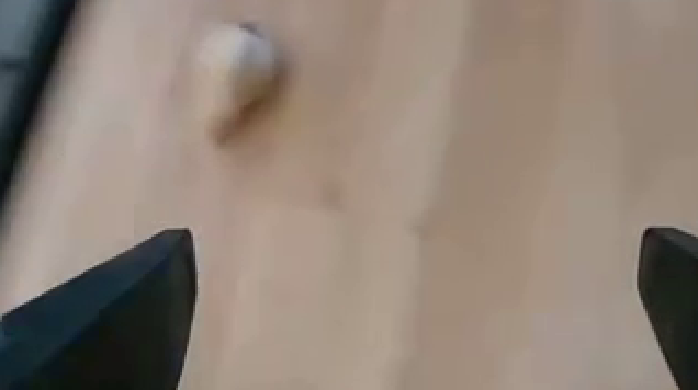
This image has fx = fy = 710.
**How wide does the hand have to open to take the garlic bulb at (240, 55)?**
My estimate is 5.0 cm.

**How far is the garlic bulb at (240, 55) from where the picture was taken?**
Somewhere near 35.6 cm.

